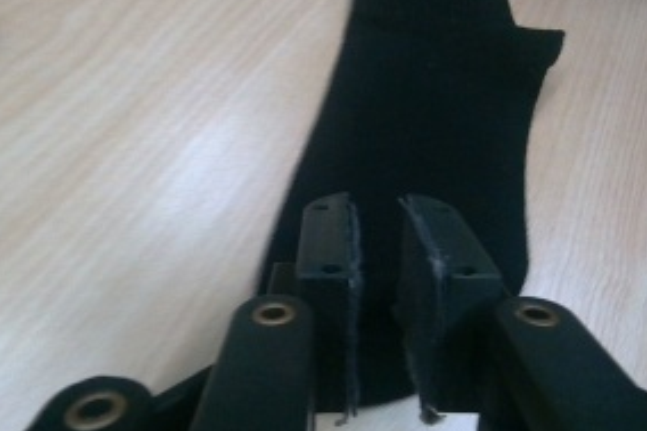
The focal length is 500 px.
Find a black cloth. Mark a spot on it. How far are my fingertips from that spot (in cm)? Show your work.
Where the fingertips would meet: pixel (372, 254), depth: about 11.4 cm
Black cloth: pixel (422, 124), depth: about 19.1 cm
Forward = object depth - fingertip depth = 19.1 - 11.4 = 7.7 cm
Right of the fingertips: about 2.6 cm
Down from the fingertips: about -4.5 cm
Distance = sqrt(forward^2 + right^2 + down^2) = sqrt(7.7^2 + 2.6^2 + (-4.5)^2) = 9.3 cm
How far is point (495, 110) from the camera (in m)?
0.20
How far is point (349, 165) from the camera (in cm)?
17.8
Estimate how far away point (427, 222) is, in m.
0.09
